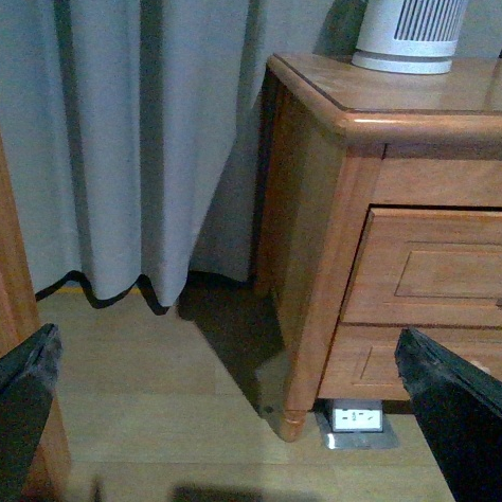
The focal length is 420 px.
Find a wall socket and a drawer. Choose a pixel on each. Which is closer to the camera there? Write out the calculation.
Wall socket: at (348, 414), depth ≈ 65.4 cm
Drawer: at (435, 268), depth ≈ 44.1 cm
Comparison: 44.1 < 65.4
Closer: drawer
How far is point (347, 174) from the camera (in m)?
0.401
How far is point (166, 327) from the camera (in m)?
0.869
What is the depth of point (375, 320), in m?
0.488
